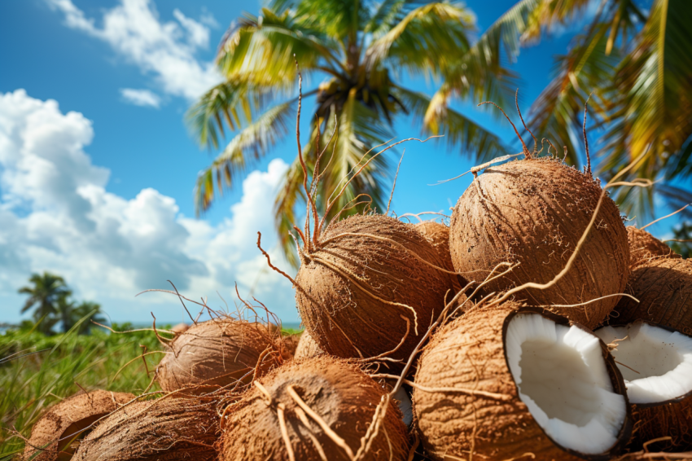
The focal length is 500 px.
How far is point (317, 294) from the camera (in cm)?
38.4
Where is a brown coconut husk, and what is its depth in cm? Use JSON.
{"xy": [542, 236], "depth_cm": 35.1}
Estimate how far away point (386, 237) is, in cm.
38.7
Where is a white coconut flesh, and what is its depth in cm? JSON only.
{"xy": [565, 384], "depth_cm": 31.7}
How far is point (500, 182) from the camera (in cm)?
38.0
